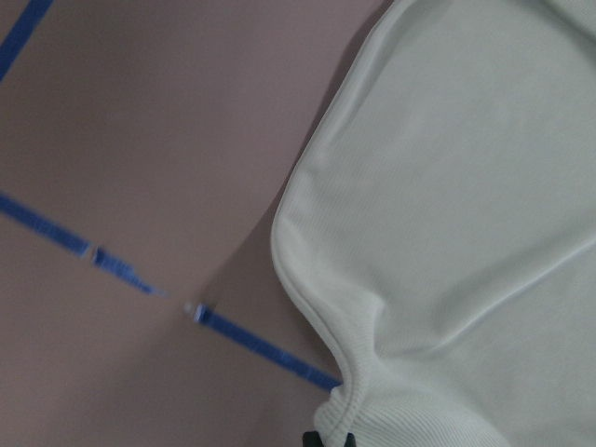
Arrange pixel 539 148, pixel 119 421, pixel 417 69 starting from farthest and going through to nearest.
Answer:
pixel 539 148
pixel 417 69
pixel 119 421

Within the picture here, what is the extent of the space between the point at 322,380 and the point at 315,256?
88mm

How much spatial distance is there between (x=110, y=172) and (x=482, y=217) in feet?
0.86

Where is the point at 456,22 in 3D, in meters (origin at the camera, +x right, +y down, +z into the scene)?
(0.115, -0.148, 0.315)

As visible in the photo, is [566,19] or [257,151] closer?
[257,151]

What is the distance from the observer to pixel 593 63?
34.3cm

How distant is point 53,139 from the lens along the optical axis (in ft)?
0.85

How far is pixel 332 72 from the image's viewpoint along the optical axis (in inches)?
11.67

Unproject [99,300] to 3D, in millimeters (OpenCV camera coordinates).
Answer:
(-124, 46, 270)

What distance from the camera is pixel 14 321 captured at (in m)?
0.26

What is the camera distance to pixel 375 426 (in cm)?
19.4

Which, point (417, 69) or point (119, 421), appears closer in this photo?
point (119, 421)

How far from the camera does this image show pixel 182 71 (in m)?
0.28

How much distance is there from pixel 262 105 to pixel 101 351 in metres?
0.19

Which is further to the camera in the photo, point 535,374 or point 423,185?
point 535,374

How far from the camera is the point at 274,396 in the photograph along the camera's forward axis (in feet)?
0.97

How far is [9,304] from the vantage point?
0.850 feet

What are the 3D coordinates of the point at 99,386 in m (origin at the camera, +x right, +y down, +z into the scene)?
(-0.125, 0.101, 0.272)

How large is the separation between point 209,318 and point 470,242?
0.20 m

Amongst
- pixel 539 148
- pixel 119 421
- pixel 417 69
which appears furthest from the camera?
pixel 539 148

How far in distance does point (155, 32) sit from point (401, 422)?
262 millimetres

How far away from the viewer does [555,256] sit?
33.8 centimetres

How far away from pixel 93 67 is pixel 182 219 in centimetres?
10.6
